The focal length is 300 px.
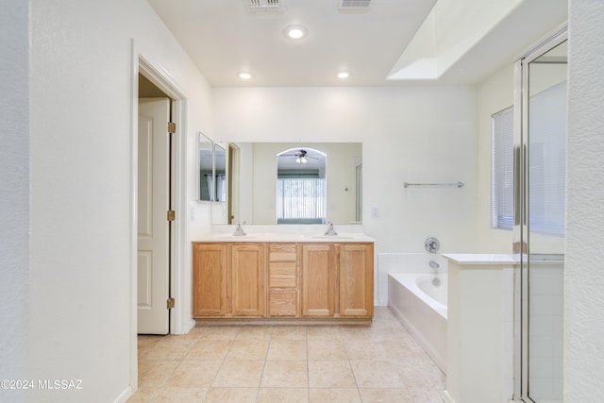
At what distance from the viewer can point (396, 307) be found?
3084 millimetres

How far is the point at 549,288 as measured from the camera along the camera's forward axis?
5.00 ft

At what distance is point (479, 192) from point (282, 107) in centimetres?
244

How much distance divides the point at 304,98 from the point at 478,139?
203 centimetres

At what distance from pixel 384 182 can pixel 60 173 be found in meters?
2.92

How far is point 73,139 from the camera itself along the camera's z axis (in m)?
1.34

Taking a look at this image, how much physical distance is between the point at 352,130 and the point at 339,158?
0.35m

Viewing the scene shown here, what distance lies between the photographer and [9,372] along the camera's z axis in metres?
0.55

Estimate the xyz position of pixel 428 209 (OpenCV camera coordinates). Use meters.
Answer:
(1.46, 0.10, 3.39)

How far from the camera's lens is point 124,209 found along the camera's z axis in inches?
67.5

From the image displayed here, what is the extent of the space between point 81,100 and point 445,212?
11.1ft

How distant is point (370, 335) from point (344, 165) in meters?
1.80

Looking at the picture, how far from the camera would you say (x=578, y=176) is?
1.69 feet

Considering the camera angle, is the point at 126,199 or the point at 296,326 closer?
the point at 126,199

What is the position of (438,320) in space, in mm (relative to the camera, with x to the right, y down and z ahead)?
(994, 866, 2152)

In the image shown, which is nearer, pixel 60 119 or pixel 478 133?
pixel 60 119

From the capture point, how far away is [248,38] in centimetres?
238

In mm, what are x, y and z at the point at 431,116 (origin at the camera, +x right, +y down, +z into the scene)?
(1485, -972, 3381)

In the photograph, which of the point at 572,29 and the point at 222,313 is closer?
the point at 572,29

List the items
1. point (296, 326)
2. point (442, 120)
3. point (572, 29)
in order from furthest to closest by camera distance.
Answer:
point (442, 120) → point (296, 326) → point (572, 29)

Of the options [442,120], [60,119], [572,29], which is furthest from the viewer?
[442,120]

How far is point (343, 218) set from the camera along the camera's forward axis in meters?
3.41

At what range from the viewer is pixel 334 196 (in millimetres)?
3418
